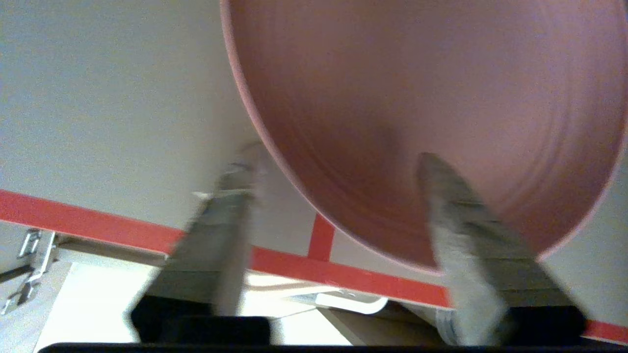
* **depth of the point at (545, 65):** 16 cm.
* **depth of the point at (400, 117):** 15 cm.
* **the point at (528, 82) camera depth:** 16 cm.
